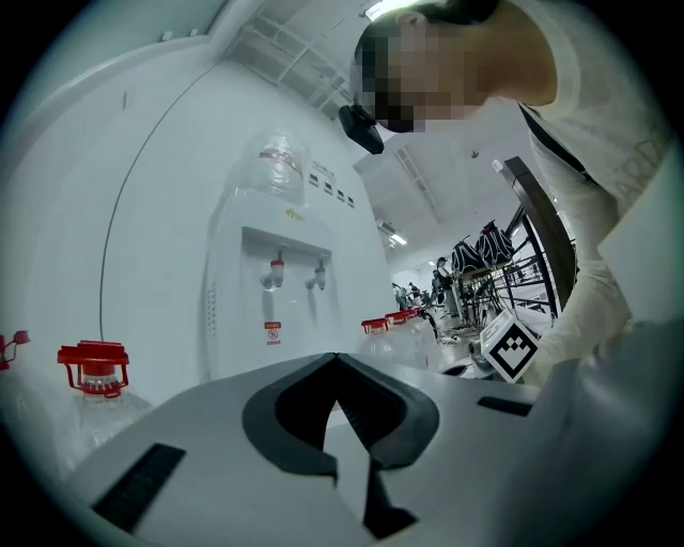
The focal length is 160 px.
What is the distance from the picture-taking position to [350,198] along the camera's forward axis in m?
1.362

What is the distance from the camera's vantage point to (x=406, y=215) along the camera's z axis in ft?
16.898

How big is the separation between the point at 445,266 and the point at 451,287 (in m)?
0.748

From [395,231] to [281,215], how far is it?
590.5 cm

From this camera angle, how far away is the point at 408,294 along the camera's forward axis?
6.227 meters

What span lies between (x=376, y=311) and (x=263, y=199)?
99.1 cm

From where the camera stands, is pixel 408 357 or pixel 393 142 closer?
pixel 408 357

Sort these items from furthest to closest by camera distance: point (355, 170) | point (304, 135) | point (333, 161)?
point (355, 170) → point (333, 161) → point (304, 135)

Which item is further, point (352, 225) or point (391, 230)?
point (391, 230)

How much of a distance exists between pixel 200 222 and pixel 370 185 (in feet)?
13.043

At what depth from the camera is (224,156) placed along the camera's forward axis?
0.560 meters

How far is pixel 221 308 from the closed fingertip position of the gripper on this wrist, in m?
0.228

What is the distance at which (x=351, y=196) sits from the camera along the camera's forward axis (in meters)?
1.397

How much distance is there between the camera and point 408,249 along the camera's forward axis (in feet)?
21.749

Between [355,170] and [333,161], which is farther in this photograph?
[355,170]

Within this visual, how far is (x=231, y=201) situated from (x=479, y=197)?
7.002 meters

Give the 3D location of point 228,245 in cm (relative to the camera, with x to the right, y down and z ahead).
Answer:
(-19.5, -4.8, 24.4)

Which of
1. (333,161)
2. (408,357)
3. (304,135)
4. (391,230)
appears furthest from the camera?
(391,230)

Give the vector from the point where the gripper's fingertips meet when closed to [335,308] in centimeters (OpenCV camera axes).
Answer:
(-2.4, 4.0, 30.7)

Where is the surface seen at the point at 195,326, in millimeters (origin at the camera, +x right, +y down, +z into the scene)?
(-408, 151, 348)

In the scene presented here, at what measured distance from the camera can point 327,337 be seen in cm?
38.1

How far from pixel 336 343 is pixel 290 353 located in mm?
131

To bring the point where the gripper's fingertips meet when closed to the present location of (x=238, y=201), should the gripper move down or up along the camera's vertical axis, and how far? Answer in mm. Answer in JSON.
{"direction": "up", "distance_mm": 198}

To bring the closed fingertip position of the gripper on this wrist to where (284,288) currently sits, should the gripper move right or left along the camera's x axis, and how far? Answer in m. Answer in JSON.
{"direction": "left", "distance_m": 0.131}

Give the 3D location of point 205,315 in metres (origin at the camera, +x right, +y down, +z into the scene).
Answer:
(-0.361, 0.115, 0.349)

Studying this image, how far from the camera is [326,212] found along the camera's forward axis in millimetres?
1030

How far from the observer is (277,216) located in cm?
34.1
